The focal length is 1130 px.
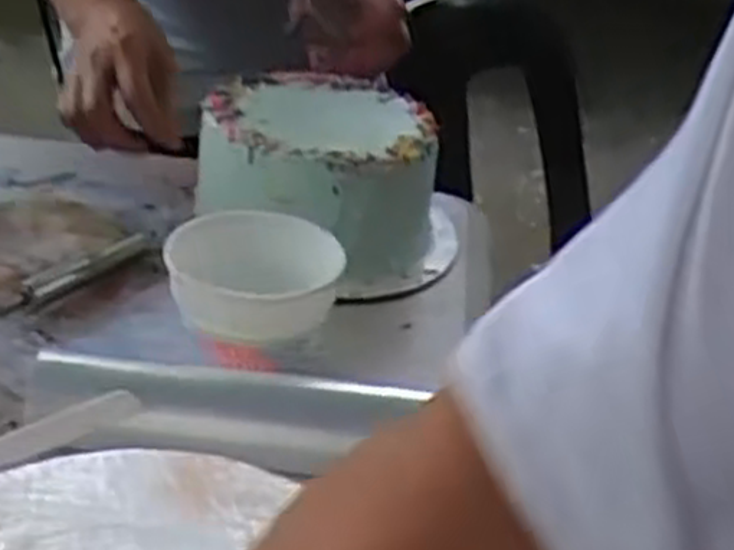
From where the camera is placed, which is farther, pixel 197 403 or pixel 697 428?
pixel 197 403

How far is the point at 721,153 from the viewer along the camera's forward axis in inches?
8.90

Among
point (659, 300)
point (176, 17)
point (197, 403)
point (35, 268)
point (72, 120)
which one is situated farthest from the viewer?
point (176, 17)

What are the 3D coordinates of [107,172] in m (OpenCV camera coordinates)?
(-0.184, -0.073, 0.810)

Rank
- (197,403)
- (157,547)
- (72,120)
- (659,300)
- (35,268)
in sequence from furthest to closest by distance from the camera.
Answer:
(72,120), (35,268), (197,403), (157,547), (659,300)

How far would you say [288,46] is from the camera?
0.952m

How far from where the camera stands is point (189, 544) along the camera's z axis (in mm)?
403

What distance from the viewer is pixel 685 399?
244mm

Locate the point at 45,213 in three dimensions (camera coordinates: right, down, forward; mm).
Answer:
(-221, -42, 783)

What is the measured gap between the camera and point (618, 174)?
182.6cm

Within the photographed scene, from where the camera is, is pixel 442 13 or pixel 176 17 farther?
pixel 442 13

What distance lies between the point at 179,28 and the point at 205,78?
5.2 centimetres

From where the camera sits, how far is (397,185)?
0.721 metres

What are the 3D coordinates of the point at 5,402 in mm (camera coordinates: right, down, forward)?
(-190, 67, 595)

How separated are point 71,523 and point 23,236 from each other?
382 millimetres

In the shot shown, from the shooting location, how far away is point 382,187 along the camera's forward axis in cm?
71.6

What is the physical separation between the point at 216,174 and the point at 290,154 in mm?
49

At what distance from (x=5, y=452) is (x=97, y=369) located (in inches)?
2.52

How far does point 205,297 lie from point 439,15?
76.0cm

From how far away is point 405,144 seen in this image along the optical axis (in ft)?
2.326

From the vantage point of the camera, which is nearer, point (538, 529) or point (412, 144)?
point (538, 529)

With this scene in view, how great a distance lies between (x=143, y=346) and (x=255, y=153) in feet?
0.446

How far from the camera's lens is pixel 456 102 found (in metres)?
1.185
